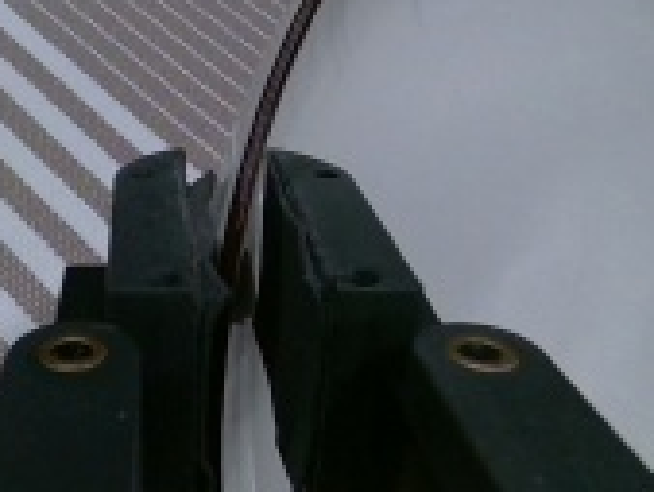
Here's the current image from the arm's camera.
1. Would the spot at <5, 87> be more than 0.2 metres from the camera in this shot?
Yes
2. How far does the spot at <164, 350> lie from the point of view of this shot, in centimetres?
7.8
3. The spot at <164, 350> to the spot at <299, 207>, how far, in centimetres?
2.2
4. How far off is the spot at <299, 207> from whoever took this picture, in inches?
3.6
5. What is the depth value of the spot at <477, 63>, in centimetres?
14.7
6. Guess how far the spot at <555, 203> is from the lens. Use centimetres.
17.2
